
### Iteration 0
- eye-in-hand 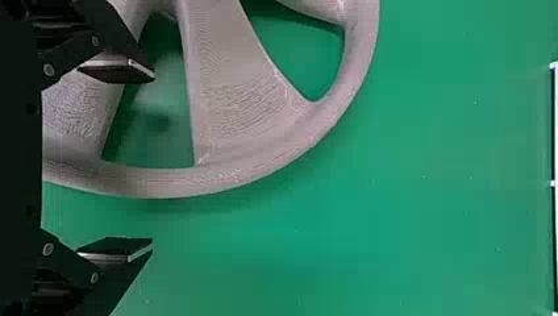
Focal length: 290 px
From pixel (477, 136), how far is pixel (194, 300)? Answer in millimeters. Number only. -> 315
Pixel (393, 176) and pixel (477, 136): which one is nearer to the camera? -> pixel (393, 176)
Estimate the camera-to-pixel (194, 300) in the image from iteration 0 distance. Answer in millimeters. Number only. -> 189

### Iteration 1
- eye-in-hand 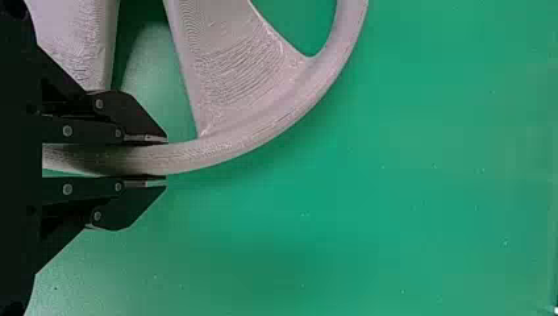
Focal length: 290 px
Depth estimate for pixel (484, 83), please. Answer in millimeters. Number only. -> 288

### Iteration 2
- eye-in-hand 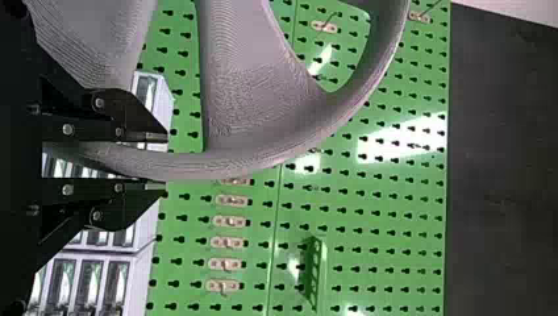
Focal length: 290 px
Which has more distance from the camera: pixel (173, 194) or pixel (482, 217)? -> pixel (482, 217)
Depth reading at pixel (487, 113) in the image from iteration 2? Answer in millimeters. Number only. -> 927
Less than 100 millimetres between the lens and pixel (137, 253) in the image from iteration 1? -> no
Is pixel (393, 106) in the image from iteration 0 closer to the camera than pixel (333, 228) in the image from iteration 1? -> no
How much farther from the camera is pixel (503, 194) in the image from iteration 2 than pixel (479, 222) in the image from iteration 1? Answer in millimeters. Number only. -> 633
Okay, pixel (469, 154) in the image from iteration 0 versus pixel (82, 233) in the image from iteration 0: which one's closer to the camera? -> pixel (82, 233) in the image from iteration 0
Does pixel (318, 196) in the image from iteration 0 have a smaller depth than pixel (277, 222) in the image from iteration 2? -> yes
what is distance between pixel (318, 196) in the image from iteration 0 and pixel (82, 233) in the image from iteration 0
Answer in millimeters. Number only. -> 162
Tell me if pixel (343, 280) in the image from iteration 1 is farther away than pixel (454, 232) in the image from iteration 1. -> no
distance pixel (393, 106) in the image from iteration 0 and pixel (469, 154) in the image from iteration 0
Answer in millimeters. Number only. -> 109
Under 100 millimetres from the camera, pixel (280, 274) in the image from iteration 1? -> no
